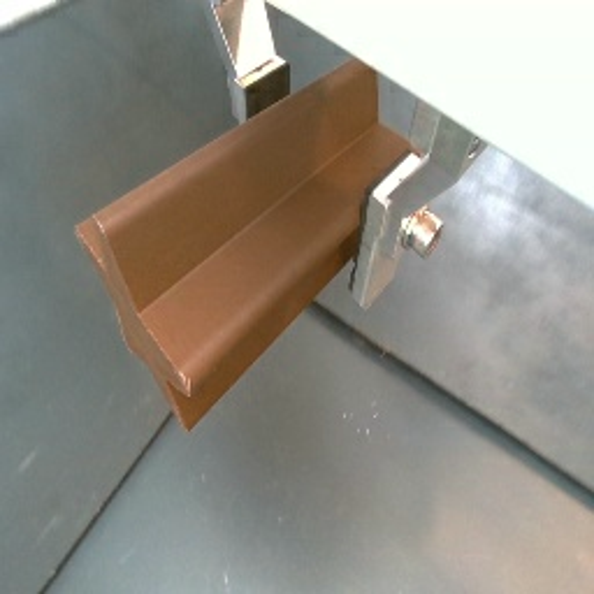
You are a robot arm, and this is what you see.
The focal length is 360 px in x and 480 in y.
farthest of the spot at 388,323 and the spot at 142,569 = the spot at 388,323
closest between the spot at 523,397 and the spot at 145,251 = the spot at 145,251
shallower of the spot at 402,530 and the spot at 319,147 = the spot at 319,147
